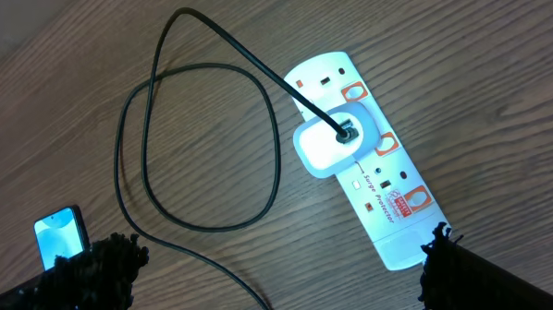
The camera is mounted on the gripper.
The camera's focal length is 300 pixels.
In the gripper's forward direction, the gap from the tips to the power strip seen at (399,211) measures 14.0cm.
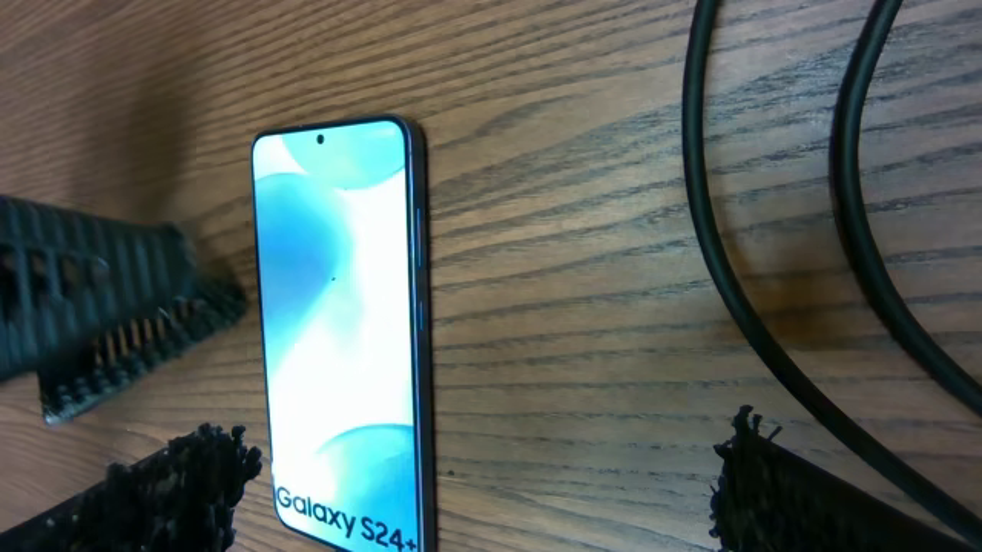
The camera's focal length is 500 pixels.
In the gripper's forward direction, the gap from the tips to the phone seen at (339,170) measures 9.5cm.
